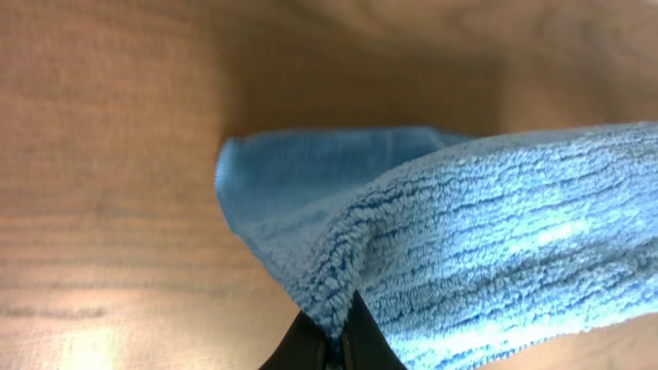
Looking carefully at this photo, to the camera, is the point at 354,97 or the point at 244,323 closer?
the point at 244,323

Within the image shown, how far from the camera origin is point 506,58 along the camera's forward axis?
373 millimetres

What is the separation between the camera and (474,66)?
35.3cm

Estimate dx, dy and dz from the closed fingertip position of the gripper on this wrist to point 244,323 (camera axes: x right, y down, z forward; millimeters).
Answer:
(-67, 73, 163)

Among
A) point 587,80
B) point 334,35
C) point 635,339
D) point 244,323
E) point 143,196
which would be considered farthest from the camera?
point 635,339

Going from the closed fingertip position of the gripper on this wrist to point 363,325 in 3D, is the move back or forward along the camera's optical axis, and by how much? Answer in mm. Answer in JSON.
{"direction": "back", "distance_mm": 26}

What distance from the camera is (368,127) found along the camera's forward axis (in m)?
0.300

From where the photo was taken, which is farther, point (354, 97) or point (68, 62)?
point (354, 97)

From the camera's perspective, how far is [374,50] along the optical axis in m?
0.301

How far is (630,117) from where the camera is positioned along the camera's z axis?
0.485 m

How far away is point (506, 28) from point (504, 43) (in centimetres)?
1.8

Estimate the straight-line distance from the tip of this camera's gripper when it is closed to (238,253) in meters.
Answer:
0.175

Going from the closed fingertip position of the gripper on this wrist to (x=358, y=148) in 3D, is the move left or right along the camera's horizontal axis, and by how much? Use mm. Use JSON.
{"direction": "right", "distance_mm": 24}

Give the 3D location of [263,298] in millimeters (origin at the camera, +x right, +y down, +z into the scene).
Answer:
(-54, 89, 264)

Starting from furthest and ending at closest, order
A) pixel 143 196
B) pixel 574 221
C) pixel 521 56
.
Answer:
1. pixel 521 56
2. pixel 143 196
3. pixel 574 221

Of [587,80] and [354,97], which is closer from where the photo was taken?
[354,97]

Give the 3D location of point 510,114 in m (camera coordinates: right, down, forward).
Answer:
(0.204, -0.081, 0.378)

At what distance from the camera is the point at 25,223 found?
201 millimetres

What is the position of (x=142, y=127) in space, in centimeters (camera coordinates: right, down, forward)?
(-12.9, -3.9, 22.6)

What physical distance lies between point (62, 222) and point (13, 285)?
4.4 cm

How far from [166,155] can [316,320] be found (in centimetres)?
20.3

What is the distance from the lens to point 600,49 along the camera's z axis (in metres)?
0.450

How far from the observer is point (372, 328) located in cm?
6.8

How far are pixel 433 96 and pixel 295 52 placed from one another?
0.144 meters

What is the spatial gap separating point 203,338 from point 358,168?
17.7cm

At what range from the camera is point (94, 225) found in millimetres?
216

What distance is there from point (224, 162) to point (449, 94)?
0.762 feet
